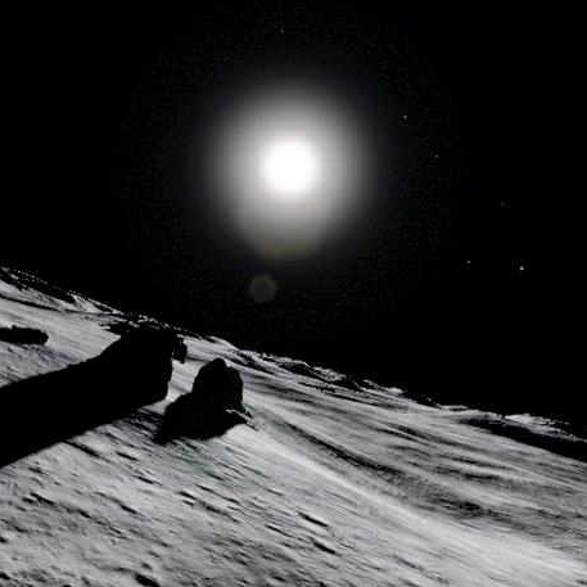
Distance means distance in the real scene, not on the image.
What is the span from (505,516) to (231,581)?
233ft

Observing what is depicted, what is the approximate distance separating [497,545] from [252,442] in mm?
35068

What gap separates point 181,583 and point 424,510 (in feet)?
182

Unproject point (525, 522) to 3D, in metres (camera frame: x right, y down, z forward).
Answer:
(36.66, 37.16, 67.03)

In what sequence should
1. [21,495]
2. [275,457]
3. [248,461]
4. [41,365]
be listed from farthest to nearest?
[275,457] > [41,365] > [248,461] > [21,495]

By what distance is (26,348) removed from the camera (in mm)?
32554

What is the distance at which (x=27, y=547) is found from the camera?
9.96 meters

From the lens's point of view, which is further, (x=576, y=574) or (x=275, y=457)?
(x=576, y=574)

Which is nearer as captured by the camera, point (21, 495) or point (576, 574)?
point (21, 495)

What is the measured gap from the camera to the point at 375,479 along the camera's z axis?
213 ft

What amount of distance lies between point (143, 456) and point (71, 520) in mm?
8111

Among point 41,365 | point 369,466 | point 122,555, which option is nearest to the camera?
point 122,555

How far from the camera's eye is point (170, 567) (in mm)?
11421

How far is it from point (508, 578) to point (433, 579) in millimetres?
10570

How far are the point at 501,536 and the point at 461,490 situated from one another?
75.8ft

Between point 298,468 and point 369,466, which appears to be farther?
point 369,466

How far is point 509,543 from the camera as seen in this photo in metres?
52.5

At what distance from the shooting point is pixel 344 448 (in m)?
78.1

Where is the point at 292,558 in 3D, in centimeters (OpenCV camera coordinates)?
(-11, 1002, 1474)

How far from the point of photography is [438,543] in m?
26.3

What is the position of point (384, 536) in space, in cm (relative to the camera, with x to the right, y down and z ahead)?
(485, 1342, 2204)

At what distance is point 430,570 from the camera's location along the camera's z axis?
19225mm

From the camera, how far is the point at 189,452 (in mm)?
23361
